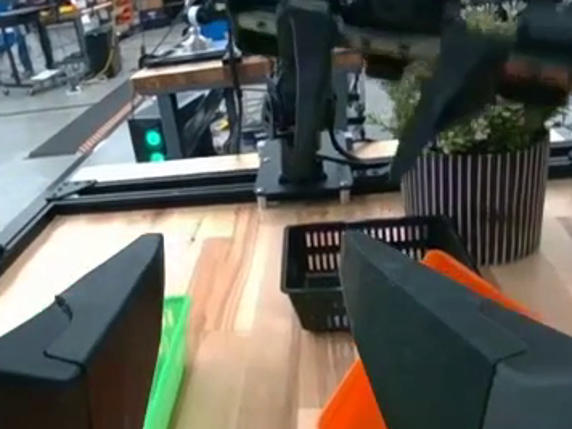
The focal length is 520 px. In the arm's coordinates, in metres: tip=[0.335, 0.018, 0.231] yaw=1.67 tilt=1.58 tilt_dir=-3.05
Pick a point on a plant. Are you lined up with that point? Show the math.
Plant: pixel (510, 124)
Going straight down, the gripper lands: below the image
Offset right in the image ≈ 0.230 m
Offset up in the image ≈ 0.330 m
Image right, in the arm's axes = (cos(yaw), sin(yaw)) = (cos(1.67), sin(1.67)) = (-0.099, 0.995)
Image up, in the arm's axes = (-sin(yaw), cos(yaw)) = (-0.995, -0.099)
Move = offset right * image right + offset up * image up = 0.230 * (-0.099, 0.995) + 0.330 * (-0.995, -0.099) = (-0.351, 0.196) m
New position = tip + move = (0.335, 0.018) + (-0.351, 0.196) = (-0.016, 0.214) m
Length of the move = sqrt((-0.351)^2 + 0.196^2) = 0.402 m
Lined up (within 0.02 m)? 0.402 >= 0.02, so no
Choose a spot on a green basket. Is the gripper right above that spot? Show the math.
Green basket: pixel (167, 378)
Going straight down, the gripper lands: below the image
Offset right in the image ≈ -0.079 m
Offset up in the image ≈ 0.222 m
Image right, in the arm's axes = (cos(yaw), sin(yaw)) = (cos(1.67), sin(1.67)) = (-0.099, 0.995)
Image up, in the arm's axes = (-sin(yaw), cos(yaw)) = (-0.995, -0.099)
Move = offset right * image right + offset up * image up = -0.079 * (-0.099, 0.995) + 0.222 * (-0.995, -0.099) = (-0.213, -0.101) m
New position = tip + move = (0.335, 0.018) + (-0.213, -0.101) = (0.122, -0.083) m
Length of the move = sqrt((-0.213)^2 + (-0.101)^2) = 0.236 m
Lined up (within 0.02 m)? 0.236 >= 0.02, so no
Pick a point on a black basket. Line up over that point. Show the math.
Black basket: pixel (418, 235)
Going straight down, the gripper lands: below the image
Offset right in the image ≈ 0.159 m
Offset up in the image ≈ 0.354 m
Image right, in the arm's axes = (cos(yaw), sin(yaw)) = (cos(1.67), sin(1.67)) = (-0.099, 0.995)
Image up, in the arm's axes = (-sin(yaw), cos(yaw)) = (-0.995, -0.099)
Move = offset right * image right + offset up * image up = 0.159 * (-0.099, 0.995) + 0.354 * (-0.995, -0.099) = (-0.368, 0.123) m
New position = tip + move = (0.335, 0.018) + (-0.368, 0.123) = (-0.033, 0.141) m
Length of the move = sqrt((-0.368)^2 + 0.123^2) = 0.388 m
Lined up before moving (within 0.02 m)? 0.388 >= 0.02, so no
